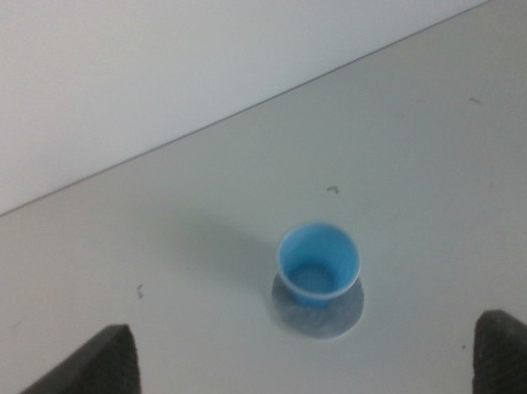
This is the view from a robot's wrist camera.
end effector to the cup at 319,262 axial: 0.397 m
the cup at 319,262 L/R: right
